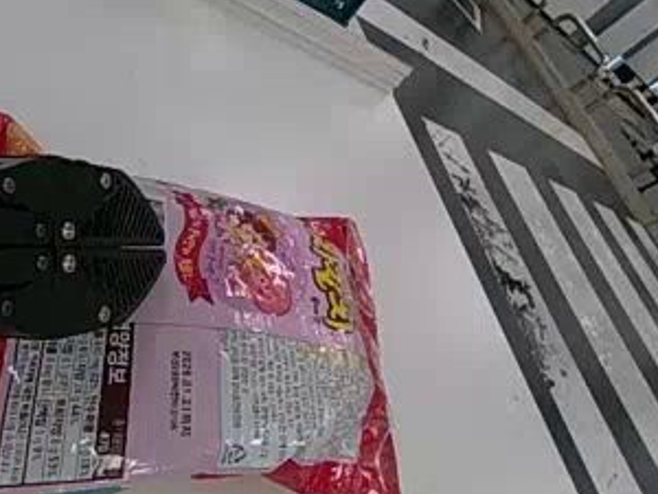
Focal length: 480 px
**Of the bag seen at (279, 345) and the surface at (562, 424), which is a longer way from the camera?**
surface at (562, 424)

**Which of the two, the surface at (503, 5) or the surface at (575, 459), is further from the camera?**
surface at (503, 5)

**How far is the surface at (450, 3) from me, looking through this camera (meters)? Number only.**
5.26

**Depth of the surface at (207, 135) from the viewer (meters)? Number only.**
0.37

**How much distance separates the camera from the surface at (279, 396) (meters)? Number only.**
0.21

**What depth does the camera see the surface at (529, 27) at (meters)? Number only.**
7.37

